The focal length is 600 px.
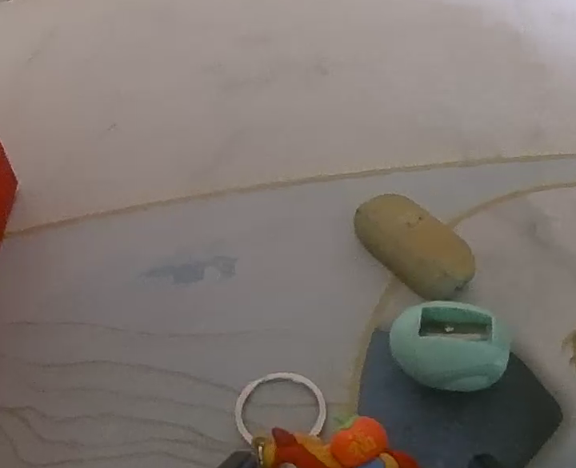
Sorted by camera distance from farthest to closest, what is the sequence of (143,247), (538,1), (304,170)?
(538,1), (304,170), (143,247)

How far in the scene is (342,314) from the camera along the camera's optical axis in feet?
0.682

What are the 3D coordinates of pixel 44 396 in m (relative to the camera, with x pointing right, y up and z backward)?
(-0.087, -0.054, -0.193)

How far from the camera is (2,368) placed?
0.202m

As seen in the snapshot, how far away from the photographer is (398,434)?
17.4 cm

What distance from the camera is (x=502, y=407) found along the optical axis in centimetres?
17.6

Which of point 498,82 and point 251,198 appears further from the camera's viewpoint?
point 498,82

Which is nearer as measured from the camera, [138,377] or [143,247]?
[138,377]

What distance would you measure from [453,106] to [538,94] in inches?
2.10

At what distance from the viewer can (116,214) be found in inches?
9.95

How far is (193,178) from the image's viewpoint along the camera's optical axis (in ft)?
0.864

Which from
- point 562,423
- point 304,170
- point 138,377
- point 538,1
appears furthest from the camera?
point 538,1

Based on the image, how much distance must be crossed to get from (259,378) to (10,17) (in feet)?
1.272

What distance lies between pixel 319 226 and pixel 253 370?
0.069 meters

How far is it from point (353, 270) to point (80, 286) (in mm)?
107

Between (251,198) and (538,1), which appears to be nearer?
(251,198)

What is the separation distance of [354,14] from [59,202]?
0.218 metres

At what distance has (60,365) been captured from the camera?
0.201m

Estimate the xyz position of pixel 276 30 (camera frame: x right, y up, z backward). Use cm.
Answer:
(-1.0, 12.6, -35.5)

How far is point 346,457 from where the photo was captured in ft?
0.449

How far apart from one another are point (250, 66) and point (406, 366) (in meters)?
0.209

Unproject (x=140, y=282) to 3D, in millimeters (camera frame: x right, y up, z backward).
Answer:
(-57, -17, -225)

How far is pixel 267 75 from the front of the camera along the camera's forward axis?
1.043 feet
